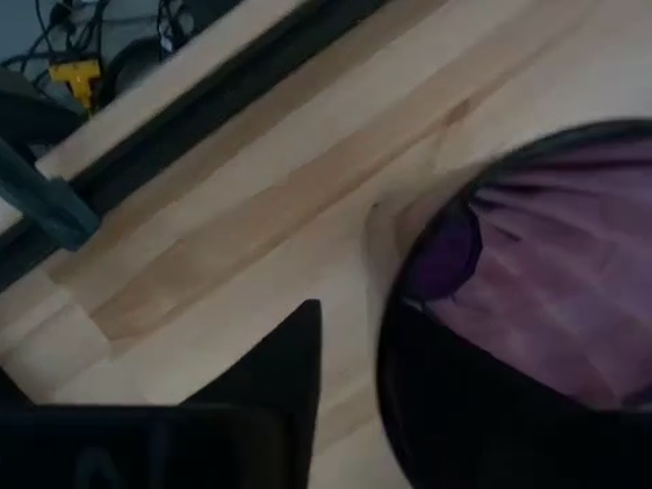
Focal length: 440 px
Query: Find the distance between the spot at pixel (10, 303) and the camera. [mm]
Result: Around 227 millimeters
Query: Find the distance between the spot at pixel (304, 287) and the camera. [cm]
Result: Around 22.9 centimeters
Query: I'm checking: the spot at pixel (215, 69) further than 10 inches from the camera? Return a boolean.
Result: False
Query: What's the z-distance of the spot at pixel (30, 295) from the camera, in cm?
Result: Around 22.6 centimeters
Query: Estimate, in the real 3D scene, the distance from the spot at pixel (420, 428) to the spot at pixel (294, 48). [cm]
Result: Around 18.1 centimeters
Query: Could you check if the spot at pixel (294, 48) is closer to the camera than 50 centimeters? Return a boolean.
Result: True
